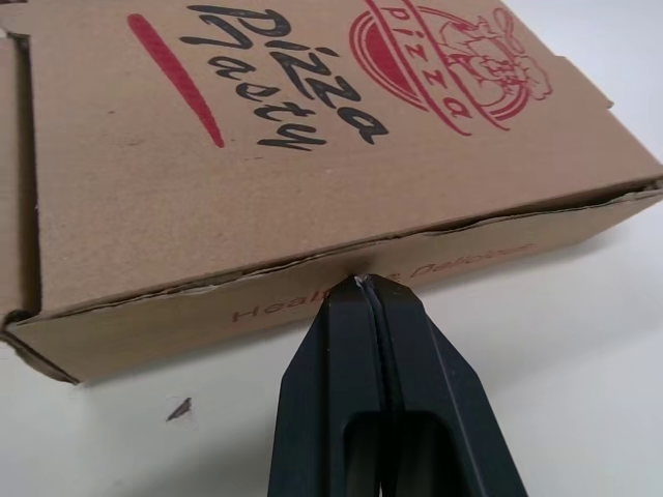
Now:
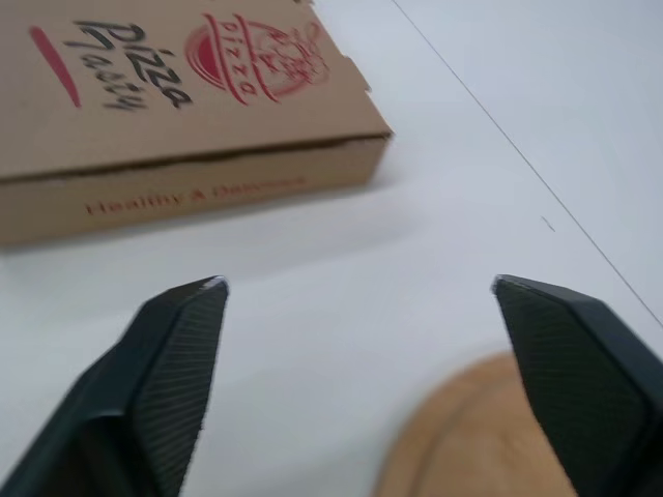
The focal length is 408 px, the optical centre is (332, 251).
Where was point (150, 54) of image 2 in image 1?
[306, 55]
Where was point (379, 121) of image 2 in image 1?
[649, 159]
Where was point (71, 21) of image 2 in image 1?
[185, 6]
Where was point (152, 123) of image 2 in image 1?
[344, 173]
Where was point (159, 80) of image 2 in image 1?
[329, 96]
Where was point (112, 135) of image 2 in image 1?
[288, 197]
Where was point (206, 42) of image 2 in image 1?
[376, 37]
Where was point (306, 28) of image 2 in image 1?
[493, 15]
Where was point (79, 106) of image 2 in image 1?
[222, 144]
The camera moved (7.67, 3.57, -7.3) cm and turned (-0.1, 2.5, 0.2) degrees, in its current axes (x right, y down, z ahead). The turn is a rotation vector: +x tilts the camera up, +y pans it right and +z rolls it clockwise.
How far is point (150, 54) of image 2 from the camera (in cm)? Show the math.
Match in image 1: (306, 55)
Lens distortion: small
With the camera's turn undone = (306, 55) rotated by (0.1, -2.5, -0.2) degrees = (287, 54)
Shift in x = 287 − 150 = 137 px
Pixels from centre = 287 − 332 = -45 px
Depth = (focal length × move right − pixels from centre × move ahead) / shift = (408 × 7.67 − (-45) × (-7.3)) / 137 = (3129.36 − 328.5) / 137 = 2800.86 / 137 = 20.4 cm
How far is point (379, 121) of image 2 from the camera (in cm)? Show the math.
Match in image 1: (649, 159)
Lens distortion: small
With the camera's turn undone = (649, 159) rotated by (0.1, -2.5, -0.2) degrees = (621, 160)
Shift in x = 621 − 379 = 242 px
Pixels from centre = 621 − 332 = 289 px
Depth = (focal length × move right − pixels from centre × move ahead) / shift = (408 × 7.67 − 289 × (-7.3)) / 242 = (3129.36 − (-2109.7)) / 242 = 5239.06 / 242 = 21.6 cm
